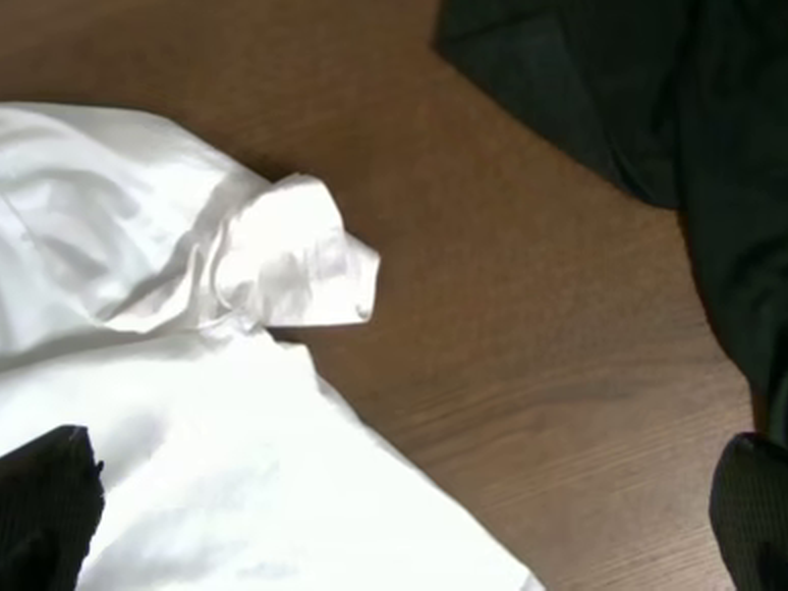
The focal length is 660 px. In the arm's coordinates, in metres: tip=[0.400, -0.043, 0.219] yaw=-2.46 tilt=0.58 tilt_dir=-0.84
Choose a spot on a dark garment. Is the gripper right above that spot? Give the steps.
Dark garment: pixel (766, 27)
Spot straight below the gripper: (422, 365)
Gap right in the picture ≈ 0.170 m
Gap up in the picture ≈ 0.165 m
Picture right, in the arm's axes = (cos(yaw), sin(yaw)) = (cos(-2.46), sin(-2.46)) = (-0.777, -0.630)
Picture up, in the arm's axes = (-sin(yaw), cos(yaw)) = (0.630, -0.777)
Move = gap right × picture right + gap up × picture up = 0.170 × (-0.777, -0.630) + 0.165 × (0.630, -0.777) = (-0.028, -0.235) m
Goal = tip + move = (0.400, -0.043) + (-0.028, -0.235) = (0.372, -0.278) m
Length of the move = √((-0.028)² + (-0.235)²) = 0.237 m
Lined up (within 0.02 m)? 0.237 ≥ 0.02, so no
